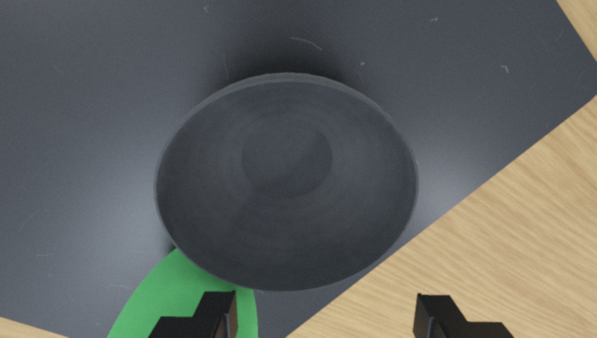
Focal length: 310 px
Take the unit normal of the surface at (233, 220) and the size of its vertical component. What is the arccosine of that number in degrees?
44°

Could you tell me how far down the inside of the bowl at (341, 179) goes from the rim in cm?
4.4 centimetres

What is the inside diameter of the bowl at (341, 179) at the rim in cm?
11.7 centimetres

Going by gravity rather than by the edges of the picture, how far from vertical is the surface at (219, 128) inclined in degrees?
53°

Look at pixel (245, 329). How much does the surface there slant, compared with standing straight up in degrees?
2°

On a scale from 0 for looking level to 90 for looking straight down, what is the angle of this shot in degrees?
59°

